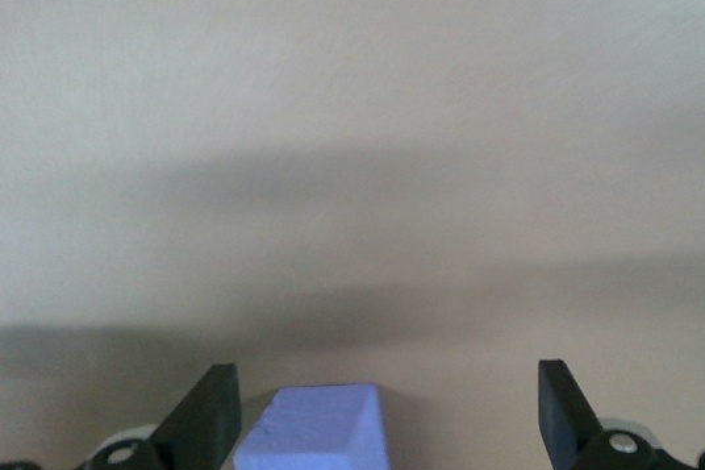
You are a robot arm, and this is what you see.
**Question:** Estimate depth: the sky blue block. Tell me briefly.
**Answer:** Roughly 245 millimetres from the viewpoint.

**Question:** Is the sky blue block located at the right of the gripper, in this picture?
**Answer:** No.

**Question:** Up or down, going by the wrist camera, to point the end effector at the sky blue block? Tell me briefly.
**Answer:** Down from the camera's view.

